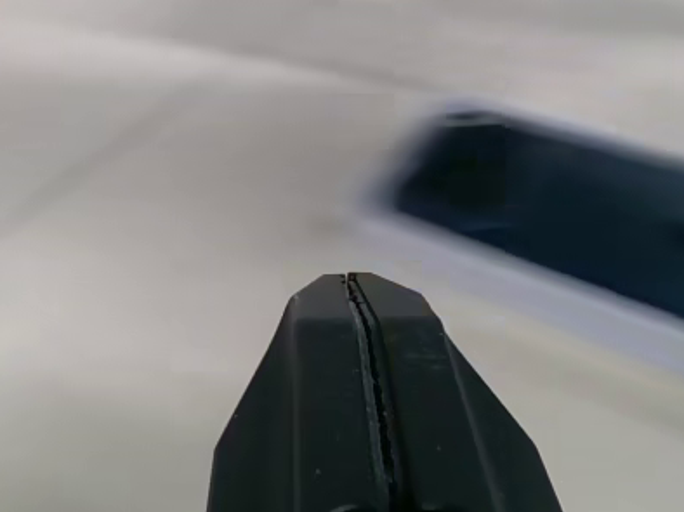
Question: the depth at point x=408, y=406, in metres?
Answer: 0.066 m.

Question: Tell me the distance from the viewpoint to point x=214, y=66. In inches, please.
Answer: 13.2 in.

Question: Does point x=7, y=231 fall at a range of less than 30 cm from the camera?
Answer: Yep.

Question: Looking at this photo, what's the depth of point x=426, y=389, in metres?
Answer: 0.068 m.

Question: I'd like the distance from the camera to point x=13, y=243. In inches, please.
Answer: 9.6 in.

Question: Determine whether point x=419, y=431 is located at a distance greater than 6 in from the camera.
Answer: Nope.

